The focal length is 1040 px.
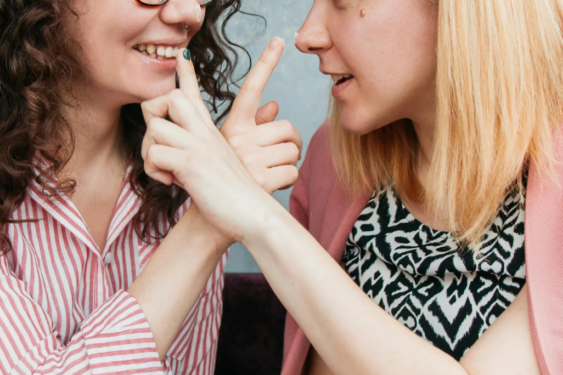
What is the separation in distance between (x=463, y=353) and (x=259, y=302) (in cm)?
49

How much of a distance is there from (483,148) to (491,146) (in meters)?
0.01

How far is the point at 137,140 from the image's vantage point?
154cm

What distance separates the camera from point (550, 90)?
4.28ft

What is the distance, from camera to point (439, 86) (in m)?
1.29

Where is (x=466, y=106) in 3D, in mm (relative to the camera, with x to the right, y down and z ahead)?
(224, -99, 1280)

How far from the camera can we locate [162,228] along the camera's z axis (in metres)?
1.50

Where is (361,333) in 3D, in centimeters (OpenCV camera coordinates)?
(8, 15, 110)

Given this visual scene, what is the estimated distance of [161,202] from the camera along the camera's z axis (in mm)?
1471

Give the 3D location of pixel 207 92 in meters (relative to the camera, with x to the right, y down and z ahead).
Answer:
(-0.12, -0.15, 1.66)

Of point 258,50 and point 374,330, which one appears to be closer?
point 374,330

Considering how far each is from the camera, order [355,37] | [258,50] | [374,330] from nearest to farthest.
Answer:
[374,330] < [355,37] < [258,50]

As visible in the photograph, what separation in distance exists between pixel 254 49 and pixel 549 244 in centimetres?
86

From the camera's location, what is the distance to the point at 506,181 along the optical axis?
1269 millimetres

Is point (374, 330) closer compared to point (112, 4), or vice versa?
point (374, 330)

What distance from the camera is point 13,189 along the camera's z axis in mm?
1319

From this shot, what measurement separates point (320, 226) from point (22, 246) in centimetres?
45

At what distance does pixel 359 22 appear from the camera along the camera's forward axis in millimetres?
1317

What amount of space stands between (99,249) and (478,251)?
50cm

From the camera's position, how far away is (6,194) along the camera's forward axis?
1.31 metres

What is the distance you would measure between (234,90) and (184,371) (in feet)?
2.12

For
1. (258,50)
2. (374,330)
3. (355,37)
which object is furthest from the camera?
(258,50)

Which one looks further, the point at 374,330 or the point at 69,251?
the point at 69,251
